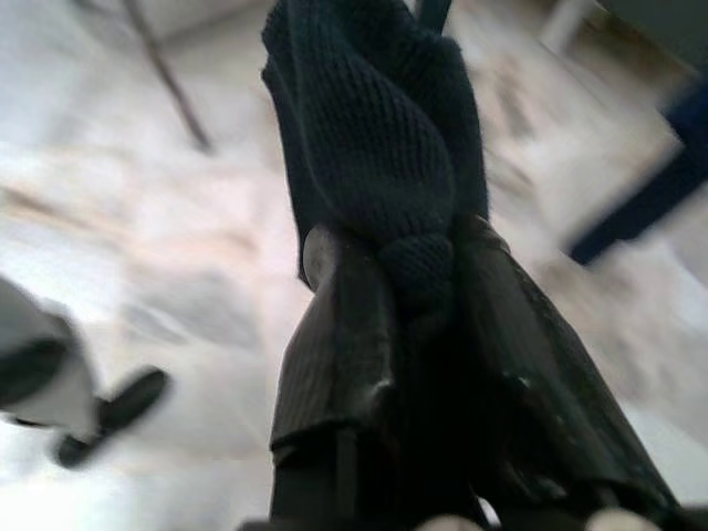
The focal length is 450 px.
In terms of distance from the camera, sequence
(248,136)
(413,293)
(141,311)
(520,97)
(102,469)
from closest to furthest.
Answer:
1. (413,293)
2. (102,469)
3. (141,311)
4. (248,136)
5. (520,97)

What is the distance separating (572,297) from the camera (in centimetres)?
93.8

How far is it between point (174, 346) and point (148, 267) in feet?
0.600

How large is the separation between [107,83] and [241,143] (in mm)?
371

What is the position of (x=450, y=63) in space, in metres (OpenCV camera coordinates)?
(0.017, -0.034, 0.077)

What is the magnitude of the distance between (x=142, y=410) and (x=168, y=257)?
1.011 ft

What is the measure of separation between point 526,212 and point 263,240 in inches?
23.73

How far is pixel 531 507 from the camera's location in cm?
6.8

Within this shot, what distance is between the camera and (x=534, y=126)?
116.4 cm

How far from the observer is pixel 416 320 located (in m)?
0.064

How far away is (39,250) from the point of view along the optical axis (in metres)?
0.855

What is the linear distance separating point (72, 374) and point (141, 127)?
711 mm

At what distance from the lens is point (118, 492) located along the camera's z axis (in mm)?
671

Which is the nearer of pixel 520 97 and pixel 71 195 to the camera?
pixel 71 195

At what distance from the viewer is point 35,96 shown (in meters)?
1.013

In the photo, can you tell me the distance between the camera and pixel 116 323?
0.803 metres

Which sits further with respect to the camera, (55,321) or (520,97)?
(520,97)

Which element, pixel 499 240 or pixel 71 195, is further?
pixel 71 195

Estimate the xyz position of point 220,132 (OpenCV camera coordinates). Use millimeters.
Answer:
(-314, -294, 1025)

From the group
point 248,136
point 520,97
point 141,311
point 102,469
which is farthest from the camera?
point 520,97

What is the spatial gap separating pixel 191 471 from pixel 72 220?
557 millimetres

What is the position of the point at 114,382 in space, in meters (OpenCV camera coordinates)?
(-0.413, 0.213, 0.749)

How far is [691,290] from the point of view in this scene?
0.977 m
